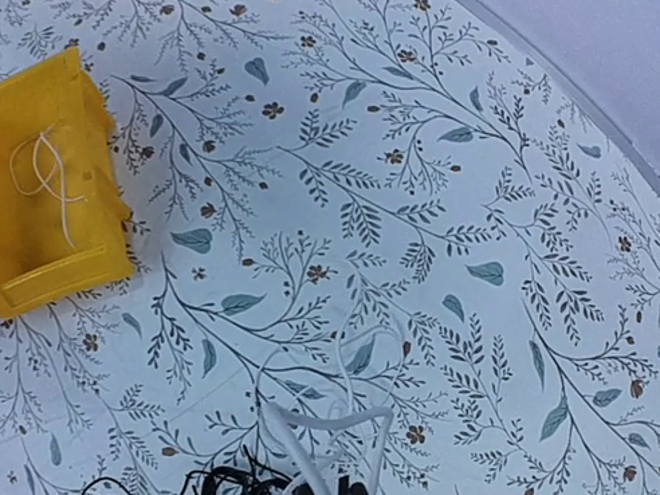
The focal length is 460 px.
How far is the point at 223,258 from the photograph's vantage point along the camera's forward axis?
334 millimetres

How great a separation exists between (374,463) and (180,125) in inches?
12.10

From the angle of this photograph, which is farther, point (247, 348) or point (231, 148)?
point (231, 148)

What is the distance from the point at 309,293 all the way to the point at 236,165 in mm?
117

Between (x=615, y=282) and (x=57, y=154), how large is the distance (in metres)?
0.493

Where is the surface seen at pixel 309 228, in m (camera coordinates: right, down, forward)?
(-0.016, -0.014, 0.342)

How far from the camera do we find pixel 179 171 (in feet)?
1.153

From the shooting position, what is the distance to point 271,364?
0.315 metres

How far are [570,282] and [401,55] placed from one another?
0.808ft

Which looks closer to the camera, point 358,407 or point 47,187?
point 358,407

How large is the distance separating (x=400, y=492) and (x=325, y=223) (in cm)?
20.8

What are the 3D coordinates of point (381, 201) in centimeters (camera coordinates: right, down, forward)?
(4.0, -3.5, 35.0)

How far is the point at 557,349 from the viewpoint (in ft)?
1.065

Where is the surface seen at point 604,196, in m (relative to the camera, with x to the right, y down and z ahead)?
(0.248, -0.048, 0.362)

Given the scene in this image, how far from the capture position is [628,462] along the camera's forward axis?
300 mm

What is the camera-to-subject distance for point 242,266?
0.333 metres

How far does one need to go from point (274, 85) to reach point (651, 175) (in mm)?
371

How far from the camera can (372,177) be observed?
0.355 m

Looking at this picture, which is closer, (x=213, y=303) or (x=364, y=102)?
(x=213, y=303)

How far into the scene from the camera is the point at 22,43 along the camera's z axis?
388 mm

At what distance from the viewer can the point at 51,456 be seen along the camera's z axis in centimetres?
28.7
